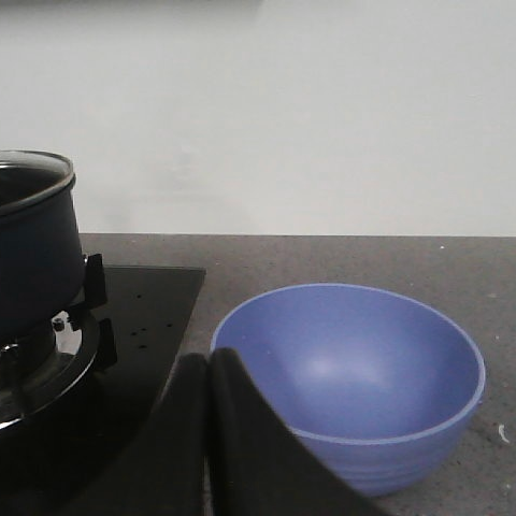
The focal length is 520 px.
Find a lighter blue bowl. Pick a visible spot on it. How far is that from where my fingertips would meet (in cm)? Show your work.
Where the fingertips would meet: at (214, 389), depth ~ 11.7 cm
Lighter blue bowl: at (352, 375), depth ~ 36.5 cm
Ahead = object depth - fingertip depth = 36.5 - 11.7 = 24.8 cm
Right of the fingertips ~ 9.6 cm
Down from the fingertips ~ 5.7 cm
Straight-line distance = sqrt(ahead**2 + right**2 + down**2) = sqrt(24.8**2 + 9.6**2 + 5.7**2) = 27.2 cm
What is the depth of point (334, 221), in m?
0.635
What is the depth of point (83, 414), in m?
0.363
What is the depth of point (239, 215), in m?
0.642
